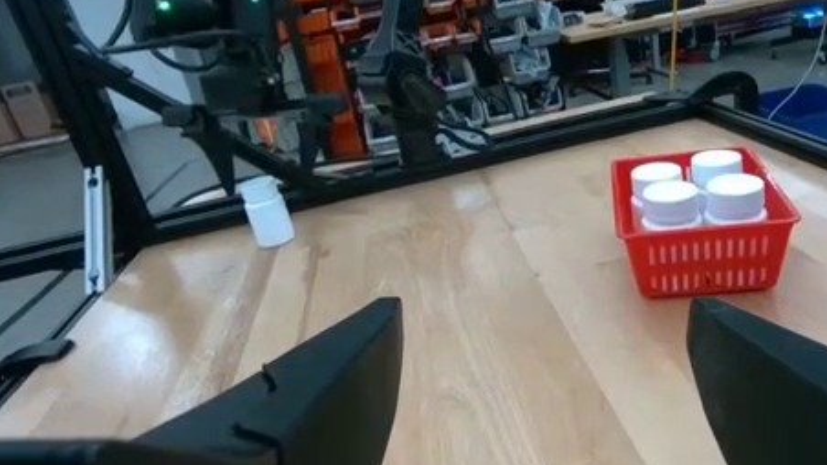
Operator: Which way should I slide the picture under the crop box to centre the basket at [708, 260], left or right?
Robot: Left
Operator: After turning this image 90 degrees to the right, is the small white cylinder at [732, 189] in the top or bottom half?
Robot: Bottom
Operator: As the wrist camera sees it, which direction, left or right, takes the gripper away from contact with the small white cylinder at [732, 189]?
Robot: Left
Operator: Compared with panning left, does panning the camera right carry less or more chance of the basket at [708, 260] blocking the middle of the view?
Robot: More
